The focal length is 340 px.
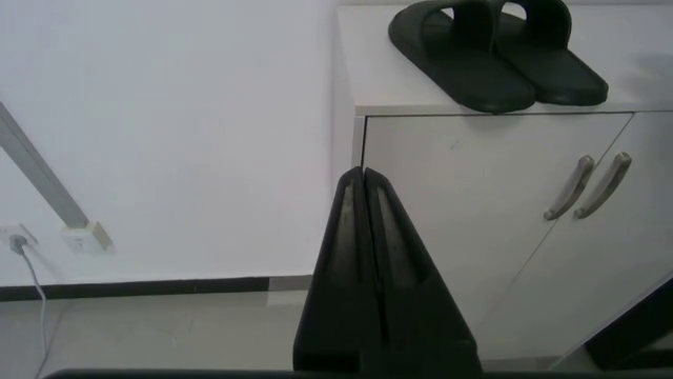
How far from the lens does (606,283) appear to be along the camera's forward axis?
0.414m

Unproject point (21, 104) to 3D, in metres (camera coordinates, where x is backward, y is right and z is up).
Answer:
(-0.431, -0.393, 0.111)

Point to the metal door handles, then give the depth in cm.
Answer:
[573, 187], 28.6 cm

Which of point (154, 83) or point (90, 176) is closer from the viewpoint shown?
point (154, 83)

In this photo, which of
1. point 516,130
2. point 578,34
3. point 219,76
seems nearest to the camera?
point 516,130

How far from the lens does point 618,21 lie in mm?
357

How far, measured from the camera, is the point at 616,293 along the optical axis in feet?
1.424

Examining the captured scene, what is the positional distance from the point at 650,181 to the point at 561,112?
5.52 inches

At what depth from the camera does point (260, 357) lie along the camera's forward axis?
26.10 inches

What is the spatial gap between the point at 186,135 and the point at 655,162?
1.670 feet

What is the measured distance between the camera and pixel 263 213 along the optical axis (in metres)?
0.588

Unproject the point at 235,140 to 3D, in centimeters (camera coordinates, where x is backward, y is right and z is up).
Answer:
(-48.5, -13.9, 7.4)

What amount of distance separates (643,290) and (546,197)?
0.922 ft

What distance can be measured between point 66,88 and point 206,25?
0.654ft

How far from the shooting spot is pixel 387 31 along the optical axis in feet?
1.004

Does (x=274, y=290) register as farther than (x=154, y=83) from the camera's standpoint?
Yes

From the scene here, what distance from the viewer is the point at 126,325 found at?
27.33 inches

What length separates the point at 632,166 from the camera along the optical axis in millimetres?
276
